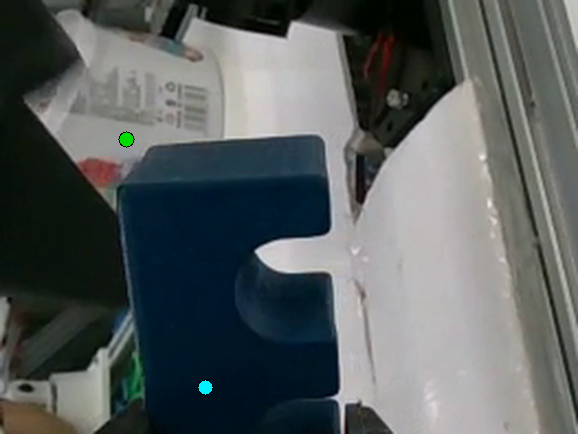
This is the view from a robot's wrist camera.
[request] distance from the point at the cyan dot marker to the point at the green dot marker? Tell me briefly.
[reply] ~70.8 cm
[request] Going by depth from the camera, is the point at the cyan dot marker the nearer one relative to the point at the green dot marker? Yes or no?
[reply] Yes.
